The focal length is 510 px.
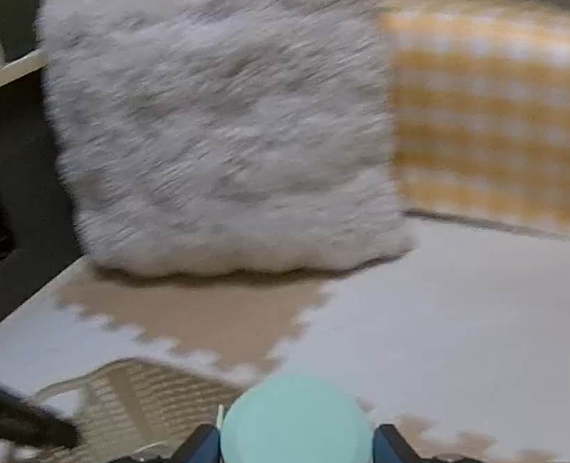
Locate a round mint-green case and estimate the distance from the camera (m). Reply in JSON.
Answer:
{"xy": [295, 444], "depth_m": 0.128}

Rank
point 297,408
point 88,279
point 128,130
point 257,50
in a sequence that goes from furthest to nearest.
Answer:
point 88,279, point 128,130, point 257,50, point 297,408

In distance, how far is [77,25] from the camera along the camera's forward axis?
0.463 meters

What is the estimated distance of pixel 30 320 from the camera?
1.736 feet

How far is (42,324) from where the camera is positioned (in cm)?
51.9

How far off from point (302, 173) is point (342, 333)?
14.7cm

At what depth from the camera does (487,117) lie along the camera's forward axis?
48.3 cm

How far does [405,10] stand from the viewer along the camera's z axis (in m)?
0.505

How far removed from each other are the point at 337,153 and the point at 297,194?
53 mm

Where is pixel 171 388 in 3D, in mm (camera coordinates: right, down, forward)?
(-72, 97, 308)

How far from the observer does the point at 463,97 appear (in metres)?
0.484

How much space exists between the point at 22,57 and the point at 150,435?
0.425 metres

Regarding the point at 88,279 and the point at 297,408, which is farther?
the point at 88,279

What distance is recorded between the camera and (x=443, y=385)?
0.372m

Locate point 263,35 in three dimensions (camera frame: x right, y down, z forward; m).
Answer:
(-0.020, -0.174, 0.433)

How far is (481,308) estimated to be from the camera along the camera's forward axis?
0.441 meters

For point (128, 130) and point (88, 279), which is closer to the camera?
point (128, 130)

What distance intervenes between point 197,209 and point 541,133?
0.343 m
